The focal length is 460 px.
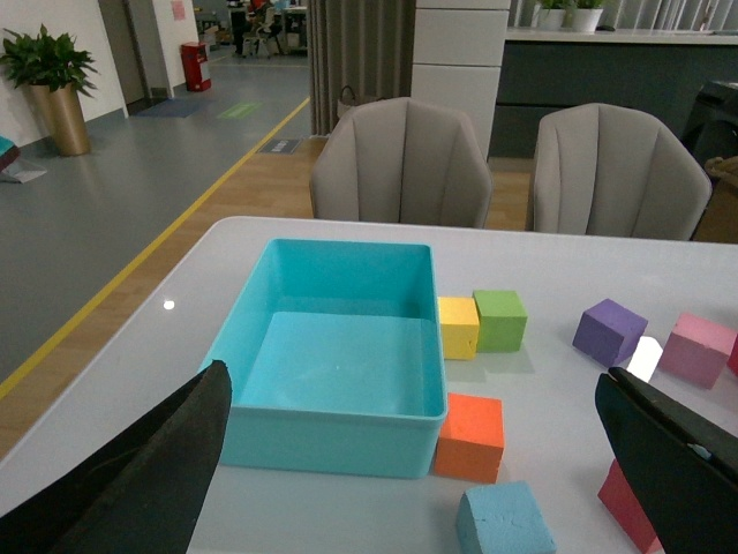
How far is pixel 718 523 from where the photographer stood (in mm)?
71

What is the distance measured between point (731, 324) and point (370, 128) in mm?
764

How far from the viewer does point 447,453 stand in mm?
436

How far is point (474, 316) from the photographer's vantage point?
58.8 cm

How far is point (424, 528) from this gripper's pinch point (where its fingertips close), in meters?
0.375

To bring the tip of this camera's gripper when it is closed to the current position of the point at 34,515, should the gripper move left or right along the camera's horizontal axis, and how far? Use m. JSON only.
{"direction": "left", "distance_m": 0.052}

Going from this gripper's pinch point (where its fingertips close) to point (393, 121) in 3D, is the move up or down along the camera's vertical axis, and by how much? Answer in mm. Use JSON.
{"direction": "up", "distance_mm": 382}

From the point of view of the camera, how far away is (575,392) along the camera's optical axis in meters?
0.565

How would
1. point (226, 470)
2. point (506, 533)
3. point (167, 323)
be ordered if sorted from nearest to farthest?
point (506, 533) < point (226, 470) < point (167, 323)

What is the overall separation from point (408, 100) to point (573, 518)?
33.85 inches

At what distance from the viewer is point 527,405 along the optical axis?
54.5 cm

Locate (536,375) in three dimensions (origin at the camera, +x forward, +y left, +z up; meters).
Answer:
(0.590, -0.217, -0.119)

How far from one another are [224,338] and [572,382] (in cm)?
42.6

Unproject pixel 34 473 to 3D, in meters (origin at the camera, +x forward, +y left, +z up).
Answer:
(0.459, 0.337, -0.192)

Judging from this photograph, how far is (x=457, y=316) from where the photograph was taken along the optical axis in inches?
23.11

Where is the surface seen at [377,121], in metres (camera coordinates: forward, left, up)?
(1.026, -0.021, 0.360)

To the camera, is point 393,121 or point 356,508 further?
point 393,121

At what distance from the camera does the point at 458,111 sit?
100.2 cm

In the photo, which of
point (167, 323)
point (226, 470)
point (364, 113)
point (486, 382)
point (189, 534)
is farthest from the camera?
point (364, 113)

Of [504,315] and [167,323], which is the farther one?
[167,323]

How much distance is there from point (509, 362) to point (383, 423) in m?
0.271

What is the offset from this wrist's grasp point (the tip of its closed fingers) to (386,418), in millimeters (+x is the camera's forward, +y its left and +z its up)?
(294, -7, -95)

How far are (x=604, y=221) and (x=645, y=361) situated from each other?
0.631 meters

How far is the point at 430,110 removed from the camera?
1005 millimetres

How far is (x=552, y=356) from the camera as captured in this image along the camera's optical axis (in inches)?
24.56

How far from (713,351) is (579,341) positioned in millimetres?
148

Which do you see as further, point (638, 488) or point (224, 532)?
point (224, 532)
